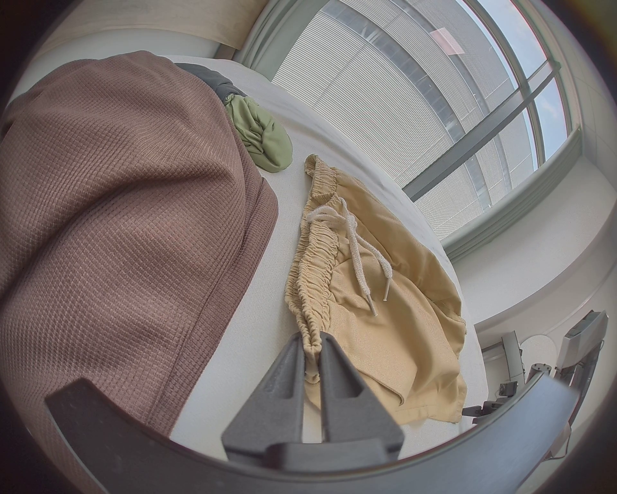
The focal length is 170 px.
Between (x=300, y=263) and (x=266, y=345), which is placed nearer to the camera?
(x=266, y=345)

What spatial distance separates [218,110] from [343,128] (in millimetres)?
1135

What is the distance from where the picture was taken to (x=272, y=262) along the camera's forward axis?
0.134 m

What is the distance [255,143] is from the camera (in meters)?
0.177

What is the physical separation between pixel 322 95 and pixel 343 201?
112.1cm

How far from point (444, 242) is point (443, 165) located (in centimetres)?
81.2

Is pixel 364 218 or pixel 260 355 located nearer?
pixel 260 355

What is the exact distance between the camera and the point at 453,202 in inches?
47.44

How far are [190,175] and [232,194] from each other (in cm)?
3.1

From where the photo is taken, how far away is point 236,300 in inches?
3.86

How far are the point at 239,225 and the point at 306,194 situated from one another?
129mm

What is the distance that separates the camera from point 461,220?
4.303 feet

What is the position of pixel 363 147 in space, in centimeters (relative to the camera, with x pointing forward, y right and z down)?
(106.7, 40.2, -73.2)

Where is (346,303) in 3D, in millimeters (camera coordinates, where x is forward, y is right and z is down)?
(133, 32, 46)

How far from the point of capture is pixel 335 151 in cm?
41.4

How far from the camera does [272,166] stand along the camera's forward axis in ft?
0.637

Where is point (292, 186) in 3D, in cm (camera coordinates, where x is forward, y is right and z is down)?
(20.9, -2.0, -8.0)

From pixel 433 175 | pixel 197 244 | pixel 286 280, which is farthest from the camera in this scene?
pixel 433 175

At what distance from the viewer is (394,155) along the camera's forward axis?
3.560 ft

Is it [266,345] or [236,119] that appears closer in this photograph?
[266,345]

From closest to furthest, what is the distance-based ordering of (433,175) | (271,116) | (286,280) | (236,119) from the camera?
(286,280) → (236,119) → (271,116) → (433,175)

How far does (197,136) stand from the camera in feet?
0.298

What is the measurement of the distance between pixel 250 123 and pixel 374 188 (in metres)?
0.410
